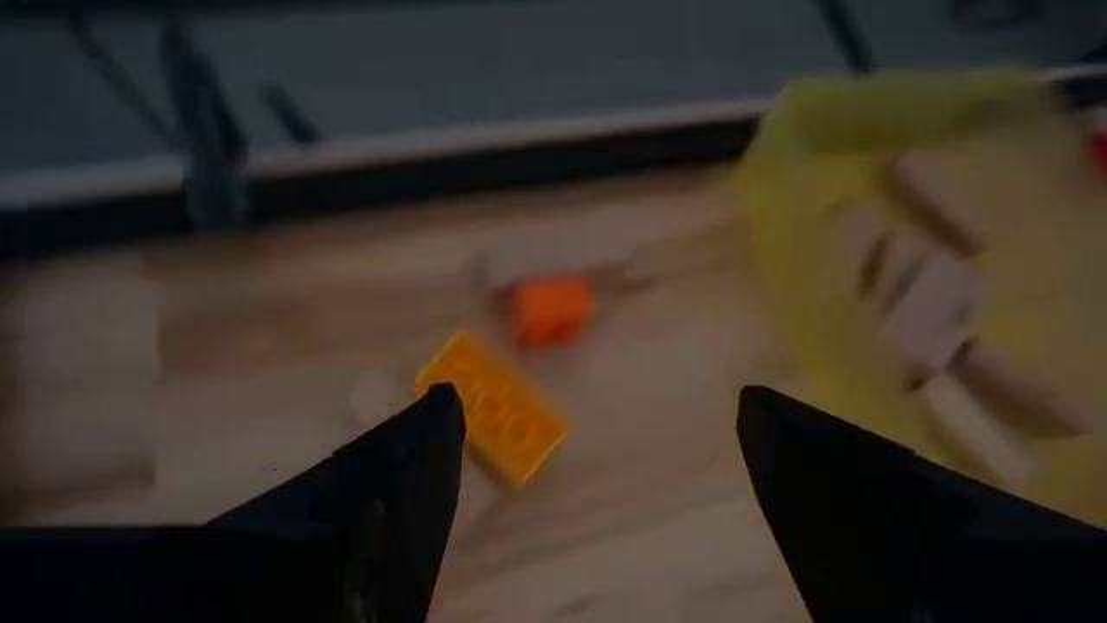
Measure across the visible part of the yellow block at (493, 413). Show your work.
Actual size ≈ 6.7 cm
Edge pixels: (434, 354), (544, 464)
Apparent size = √((544 − 434)² + (464 − 354)²) = 156 px
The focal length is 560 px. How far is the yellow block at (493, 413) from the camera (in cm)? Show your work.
Distance = focal length × actual size ÷ apparent size = 560 × 6.7 ÷ 156 = 24.1 cm
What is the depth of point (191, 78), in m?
0.257
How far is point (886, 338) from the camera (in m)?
0.284
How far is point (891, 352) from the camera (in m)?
0.284
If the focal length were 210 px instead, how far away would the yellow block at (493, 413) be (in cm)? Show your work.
Distance = focal length × actual size ÷ apparent size = 210 × 6.7 ÷ 156 = 9.0 cm
